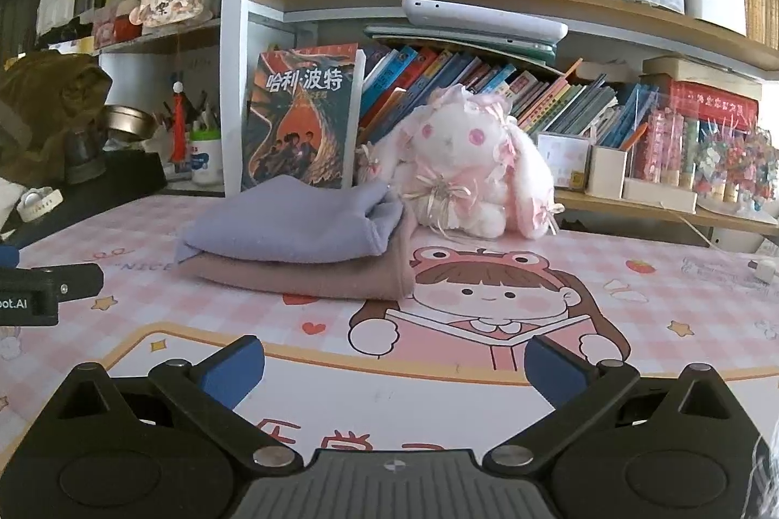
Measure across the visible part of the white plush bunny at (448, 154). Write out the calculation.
Physical size ≈ 18.1 cm
Endpoints: (413, 110), (509, 229)
Size in pixels = √((509 - 413)² + (229 - 110)²) = 153 px
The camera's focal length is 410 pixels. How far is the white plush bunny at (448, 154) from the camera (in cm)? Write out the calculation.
Depth = focal length × physical size / size in pixels = 410 × 18.1 / 153 = 48.5 cm
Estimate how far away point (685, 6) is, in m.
0.38
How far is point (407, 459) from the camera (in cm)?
5.6
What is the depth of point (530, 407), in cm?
20.3
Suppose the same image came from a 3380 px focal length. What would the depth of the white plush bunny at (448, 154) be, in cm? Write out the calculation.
Depth = focal length × physical size / size in pixels = 3380 × 18.1 / 153 = 399.9 cm
